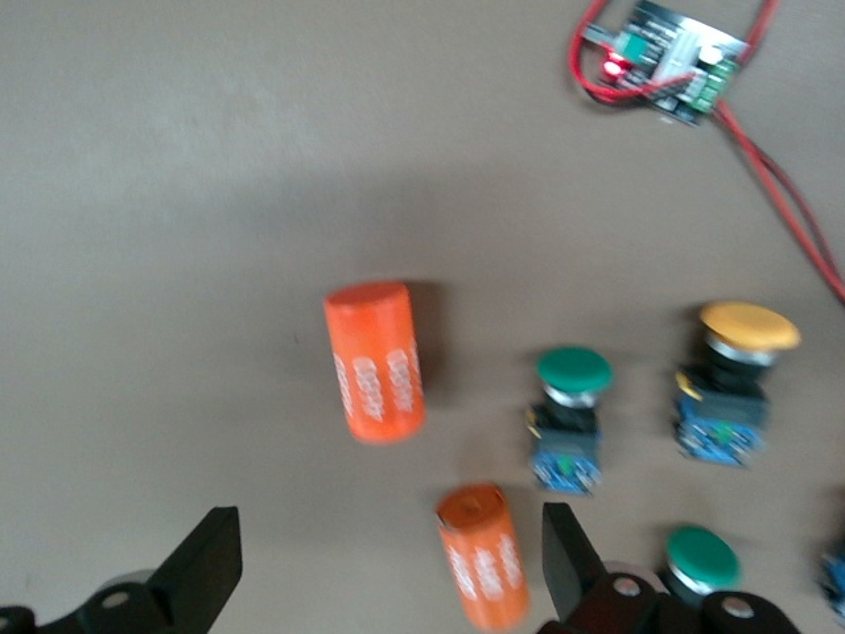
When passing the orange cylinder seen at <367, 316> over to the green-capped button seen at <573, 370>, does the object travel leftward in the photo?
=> no
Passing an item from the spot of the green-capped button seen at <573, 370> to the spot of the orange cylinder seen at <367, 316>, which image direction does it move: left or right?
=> left
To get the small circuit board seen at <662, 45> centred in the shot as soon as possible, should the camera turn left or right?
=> right
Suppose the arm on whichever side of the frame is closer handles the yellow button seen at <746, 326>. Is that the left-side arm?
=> no
